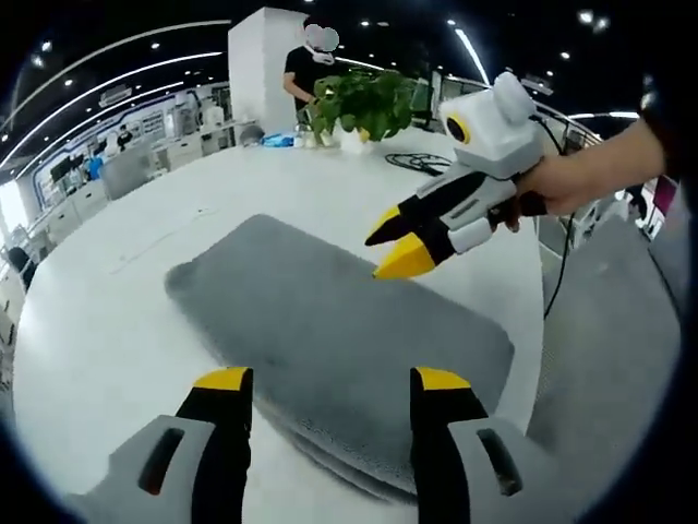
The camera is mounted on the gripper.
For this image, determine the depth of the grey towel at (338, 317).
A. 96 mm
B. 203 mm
B
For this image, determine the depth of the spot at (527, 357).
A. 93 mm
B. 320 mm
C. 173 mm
C
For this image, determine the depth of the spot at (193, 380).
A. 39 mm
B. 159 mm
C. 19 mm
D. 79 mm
B
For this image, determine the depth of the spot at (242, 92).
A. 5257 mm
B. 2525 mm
B
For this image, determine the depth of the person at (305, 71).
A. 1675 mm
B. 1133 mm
B
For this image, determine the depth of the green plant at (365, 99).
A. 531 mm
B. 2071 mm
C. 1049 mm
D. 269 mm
A
